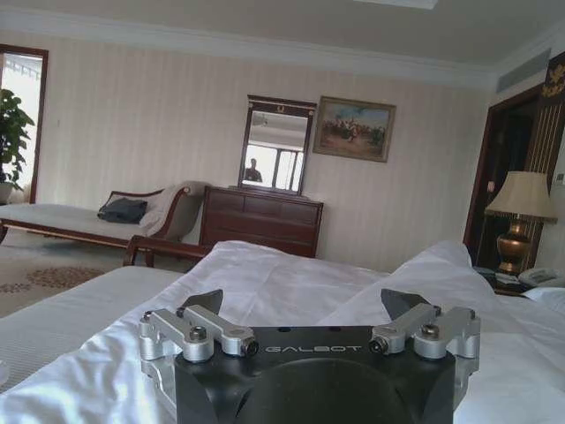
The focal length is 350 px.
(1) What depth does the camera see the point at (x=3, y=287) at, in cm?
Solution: 238.0 cm.
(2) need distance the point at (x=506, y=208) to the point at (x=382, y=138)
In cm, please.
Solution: 162.0 cm.
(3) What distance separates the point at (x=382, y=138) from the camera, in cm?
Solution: 370.2 cm.
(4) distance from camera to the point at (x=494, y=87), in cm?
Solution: 353.9 cm.
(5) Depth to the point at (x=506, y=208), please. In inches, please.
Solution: 93.1 in.
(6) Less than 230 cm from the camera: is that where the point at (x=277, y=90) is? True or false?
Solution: False.
